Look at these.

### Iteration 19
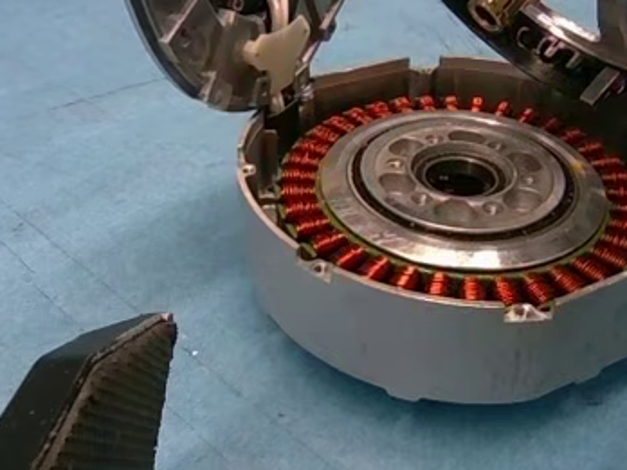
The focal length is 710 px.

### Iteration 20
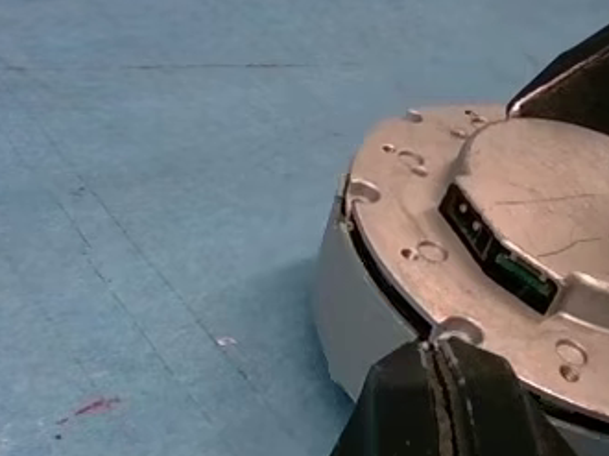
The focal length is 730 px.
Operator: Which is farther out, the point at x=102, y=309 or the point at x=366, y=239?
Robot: the point at x=102, y=309
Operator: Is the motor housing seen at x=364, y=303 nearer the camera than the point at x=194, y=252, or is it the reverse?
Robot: the motor housing seen at x=364, y=303
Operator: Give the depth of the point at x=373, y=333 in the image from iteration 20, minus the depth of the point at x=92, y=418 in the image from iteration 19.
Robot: 4.1 centimeters
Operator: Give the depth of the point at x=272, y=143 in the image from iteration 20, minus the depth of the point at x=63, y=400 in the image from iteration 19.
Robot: 11.5 centimeters
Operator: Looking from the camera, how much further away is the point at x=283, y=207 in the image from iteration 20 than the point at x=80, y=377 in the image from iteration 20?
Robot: 4.6 centimeters
